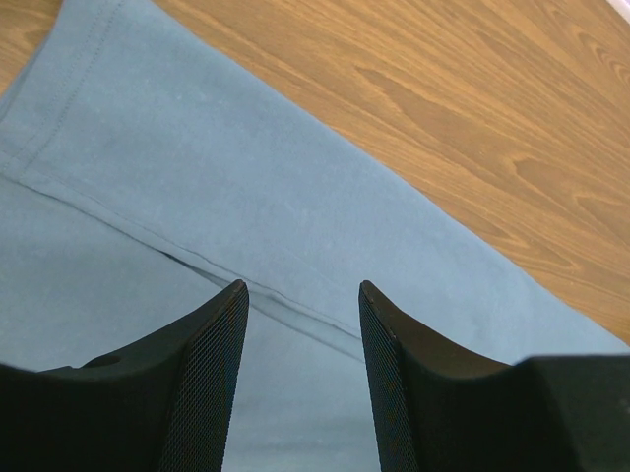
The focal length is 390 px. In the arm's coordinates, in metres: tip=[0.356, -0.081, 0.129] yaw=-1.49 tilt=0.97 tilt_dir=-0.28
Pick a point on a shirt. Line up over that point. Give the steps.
Shirt: pixel (197, 177)
Spot straight below the gripper: (228, 270)
Offset right in the picture ≈ -0.020 m
Offset up in the picture ≈ 0.060 m
Picture right, in the arm's axes = (cos(yaw), sin(yaw)) = (cos(-1.49), sin(-1.49)) = (0.081, -0.997)
Picture up, in the arm's axes = (-sin(yaw), cos(yaw)) = (0.997, 0.081)
Move = offset right · picture right + offset up · picture up = -0.020 · (0.081, -0.997) + 0.060 · (0.997, 0.081) = (0.058, 0.025) m
Target = tip + move = (0.356, -0.081) + (0.058, 0.025) = (0.414, -0.056) m
Distance to move = √(0.058² + 0.025²) = 0.063 m
Lined up before the move (within 0.02 m)? 0.063 ≥ 0.02, so no
